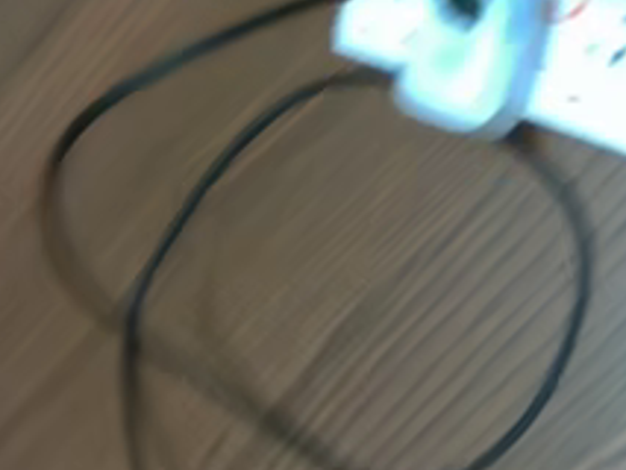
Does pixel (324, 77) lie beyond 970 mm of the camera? no
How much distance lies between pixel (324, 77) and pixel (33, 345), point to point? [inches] About 8.9 in, straight-line.
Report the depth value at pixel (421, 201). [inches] Somewhere near 17.6 in.
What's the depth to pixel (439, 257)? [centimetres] 44.0 cm from the camera.
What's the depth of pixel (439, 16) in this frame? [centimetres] Close to 38.4 cm.
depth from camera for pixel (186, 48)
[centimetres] The depth is 53.5 cm.
